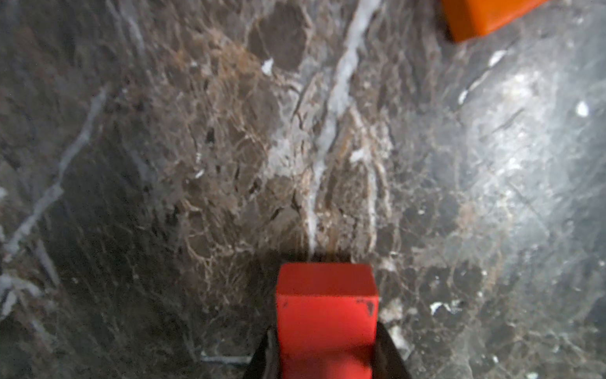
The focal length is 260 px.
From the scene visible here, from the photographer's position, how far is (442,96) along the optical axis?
74 millimetres

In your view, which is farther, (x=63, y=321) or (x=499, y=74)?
(x=63, y=321)

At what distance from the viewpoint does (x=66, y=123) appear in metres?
0.09

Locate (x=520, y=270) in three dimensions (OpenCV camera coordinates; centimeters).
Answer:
(7.7, 2.7, 8.8)

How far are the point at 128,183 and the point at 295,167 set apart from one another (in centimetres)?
5.9

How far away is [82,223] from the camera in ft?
0.34

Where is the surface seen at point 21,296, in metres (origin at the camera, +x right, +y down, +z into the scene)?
(-0.120, 0.043, 0.120)

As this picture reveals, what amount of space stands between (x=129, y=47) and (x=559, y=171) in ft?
0.45

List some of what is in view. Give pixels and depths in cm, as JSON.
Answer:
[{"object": "red block", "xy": [326, 308], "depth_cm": 7.5}]

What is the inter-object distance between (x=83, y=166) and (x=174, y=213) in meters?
0.03

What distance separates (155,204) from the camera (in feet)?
0.32

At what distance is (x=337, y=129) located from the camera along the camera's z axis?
81 millimetres

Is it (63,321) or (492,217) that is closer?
(492,217)

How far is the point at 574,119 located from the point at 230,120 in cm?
10.3

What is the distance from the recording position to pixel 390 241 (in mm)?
91

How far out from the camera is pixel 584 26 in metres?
0.06

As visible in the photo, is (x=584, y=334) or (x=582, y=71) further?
(x=584, y=334)

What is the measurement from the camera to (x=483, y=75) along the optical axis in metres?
0.07
